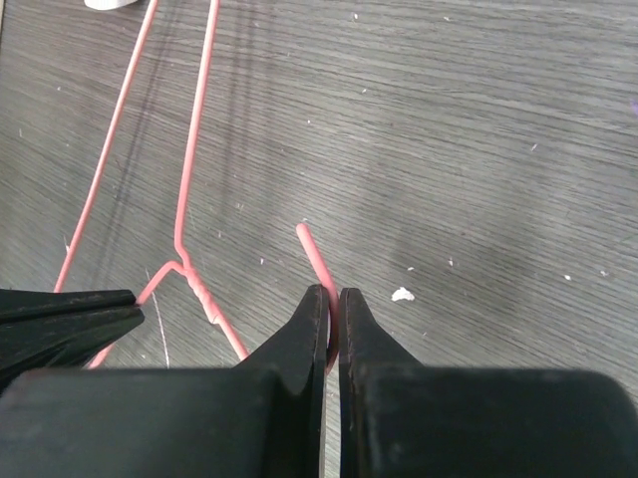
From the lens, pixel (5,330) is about 175 mm away.
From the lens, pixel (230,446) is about 30 mm away.
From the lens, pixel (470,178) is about 175 mm away.
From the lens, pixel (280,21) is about 225 mm away.
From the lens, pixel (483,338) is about 175 mm away.
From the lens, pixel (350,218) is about 207 mm away.
